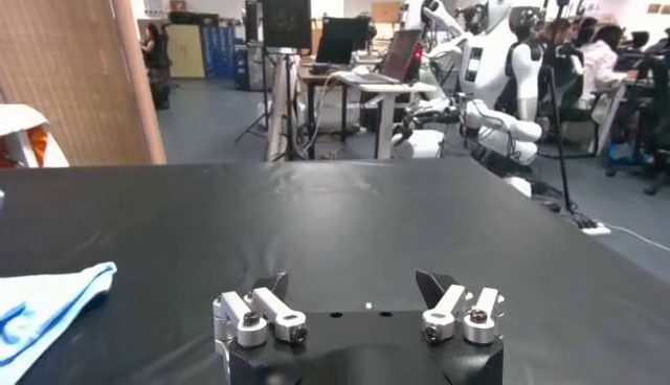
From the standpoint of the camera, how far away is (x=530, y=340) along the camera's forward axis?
288 mm

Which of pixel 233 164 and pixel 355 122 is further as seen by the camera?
pixel 355 122

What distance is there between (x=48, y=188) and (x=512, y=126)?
1582 mm

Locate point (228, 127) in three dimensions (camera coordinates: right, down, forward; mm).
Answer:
(-1225, -801, 3890)

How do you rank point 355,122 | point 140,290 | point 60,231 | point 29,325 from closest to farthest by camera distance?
point 29,325
point 140,290
point 60,231
point 355,122

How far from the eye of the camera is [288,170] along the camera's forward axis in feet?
2.010

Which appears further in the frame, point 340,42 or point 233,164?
point 340,42

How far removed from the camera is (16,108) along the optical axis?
3.399 ft

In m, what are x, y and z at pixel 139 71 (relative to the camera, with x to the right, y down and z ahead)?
(-0.805, -0.516, 1.394)

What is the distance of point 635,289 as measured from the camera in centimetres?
34.8

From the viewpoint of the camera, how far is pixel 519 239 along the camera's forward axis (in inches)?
16.91

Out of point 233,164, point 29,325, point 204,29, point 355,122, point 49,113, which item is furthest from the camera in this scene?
point 204,29

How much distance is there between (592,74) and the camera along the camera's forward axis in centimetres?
297.4

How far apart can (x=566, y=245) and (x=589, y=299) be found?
10.1 centimetres

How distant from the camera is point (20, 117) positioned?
1.015 meters

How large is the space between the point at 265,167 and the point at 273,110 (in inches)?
85.55

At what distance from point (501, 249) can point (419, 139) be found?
2578 mm

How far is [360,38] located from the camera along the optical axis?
3.737 metres

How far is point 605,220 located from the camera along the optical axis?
221.0 cm

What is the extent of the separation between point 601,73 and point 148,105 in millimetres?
3487

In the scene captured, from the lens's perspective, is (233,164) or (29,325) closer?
(29,325)

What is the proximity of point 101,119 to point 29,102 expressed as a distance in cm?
27.2

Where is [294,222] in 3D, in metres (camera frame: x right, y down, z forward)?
(-0.056, 0.032, 0.455)
